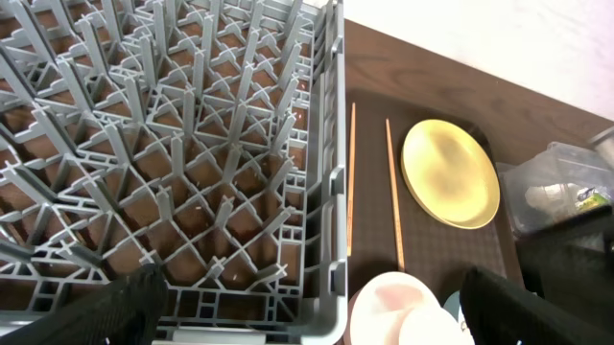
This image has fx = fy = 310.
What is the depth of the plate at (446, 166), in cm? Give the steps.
Real size ≈ 18.5 cm
Opposite edges: (422, 121), (476, 228)
Size in the image = √((476 - 422)² + (228 - 121)²) = 120 px
Distance from the camera = focal length · real size / size in the image = 310 · 18.5 / 120 = 47.8 cm
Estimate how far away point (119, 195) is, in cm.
31.6
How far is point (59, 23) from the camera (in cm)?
36.4
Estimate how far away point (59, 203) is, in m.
0.293
